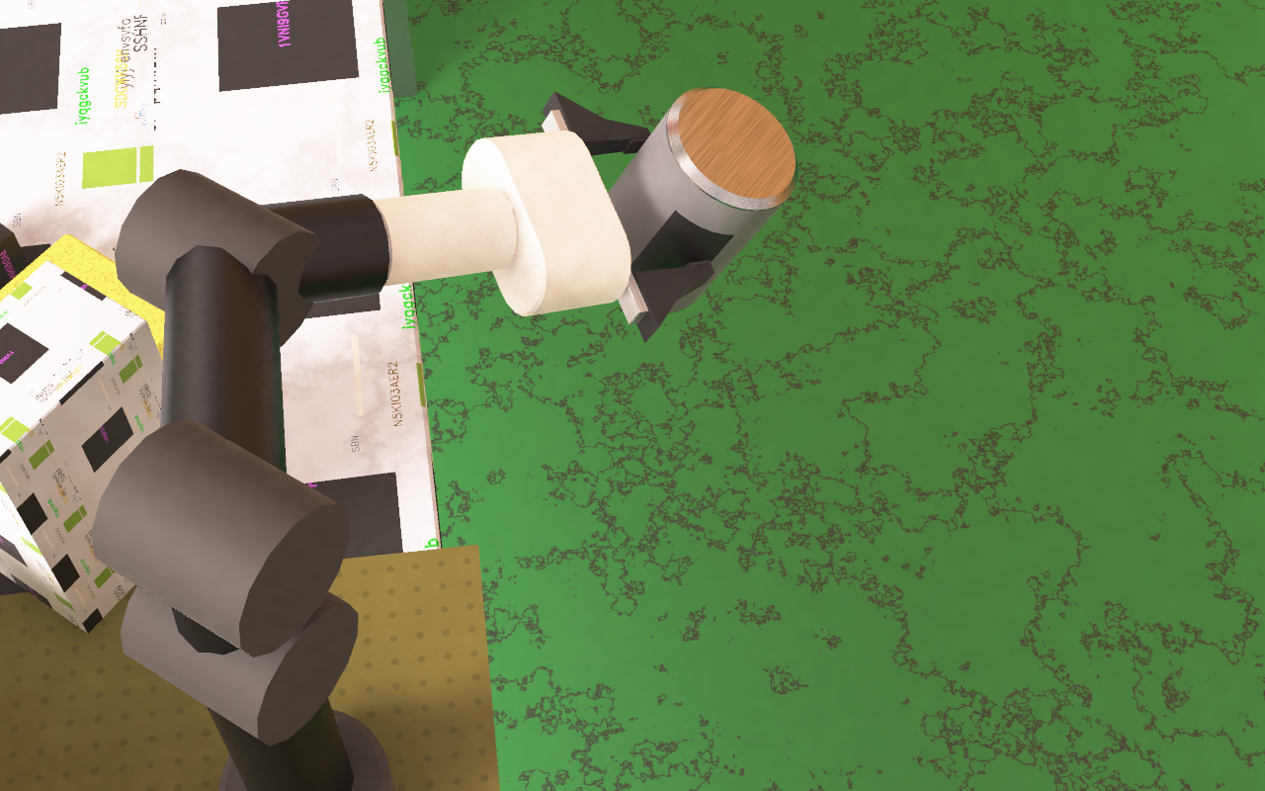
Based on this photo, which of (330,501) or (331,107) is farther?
(331,107)

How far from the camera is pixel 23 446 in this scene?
28.63 inches

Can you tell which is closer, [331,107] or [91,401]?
[91,401]

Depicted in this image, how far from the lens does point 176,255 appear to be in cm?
69.9

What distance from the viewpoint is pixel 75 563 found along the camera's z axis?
807 millimetres

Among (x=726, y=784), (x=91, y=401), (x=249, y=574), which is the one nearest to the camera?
(x=249, y=574)

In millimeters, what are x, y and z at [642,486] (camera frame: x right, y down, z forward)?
(11, 97, 1758)

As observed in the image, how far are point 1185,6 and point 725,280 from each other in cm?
77.8

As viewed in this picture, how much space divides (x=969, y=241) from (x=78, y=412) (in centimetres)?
138.1

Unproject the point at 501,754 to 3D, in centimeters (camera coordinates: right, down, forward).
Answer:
(-12.5, 34.4, 158.6)

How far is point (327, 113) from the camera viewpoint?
1.059 meters

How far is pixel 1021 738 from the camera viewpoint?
63.11 inches

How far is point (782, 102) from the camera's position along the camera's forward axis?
6.821 feet

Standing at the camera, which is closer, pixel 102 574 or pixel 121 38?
pixel 102 574

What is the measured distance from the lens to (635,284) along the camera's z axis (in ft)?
2.674

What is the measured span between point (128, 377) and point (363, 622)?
17.9 cm

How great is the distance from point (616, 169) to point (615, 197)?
45.88 inches

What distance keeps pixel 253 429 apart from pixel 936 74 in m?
1.646

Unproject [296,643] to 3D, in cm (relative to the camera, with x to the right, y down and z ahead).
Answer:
(-12.3, 9.1, 60.7)

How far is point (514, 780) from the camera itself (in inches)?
61.89

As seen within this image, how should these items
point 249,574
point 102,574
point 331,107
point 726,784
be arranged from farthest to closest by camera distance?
point 726,784 → point 331,107 → point 102,574 → point 249,574

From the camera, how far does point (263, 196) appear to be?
1.018 meters

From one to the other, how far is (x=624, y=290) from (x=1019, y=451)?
1.070 metres
